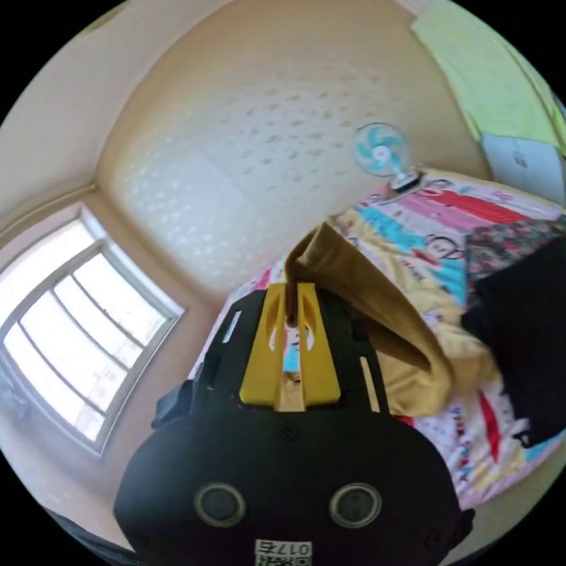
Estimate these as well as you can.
Which is more close to camera, the surface at (328, 127) or the surface at (214, 207)?
surface at (328, 127)
Which would the camera see as farther away: the surface at (383, 183) or the surface at (162, 279)?
surface at (162, 279)
Work out how far the surface at (333, 148) is from the camera's viewpoint. [feet] Number only.
3.7
How far is the surface at (189, 168) from me, looking through this camera (feet)? Number only.
4.4
Determine whether the surface at (351, 238) is positioned at a distance of less than 1 foot from the camera. True or false?
false
